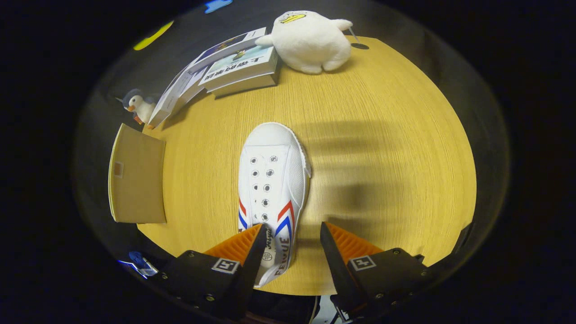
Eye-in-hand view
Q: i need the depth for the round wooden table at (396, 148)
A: Relative to the camera, the round wooden table at (396, 148) sits at a depth of 18.3 cm.
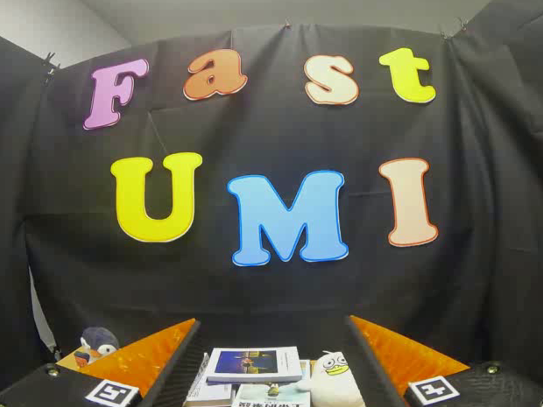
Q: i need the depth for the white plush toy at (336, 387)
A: Relative to the camera, the white plush toy at (336, 387) sits at a depth of 47.1 cm.
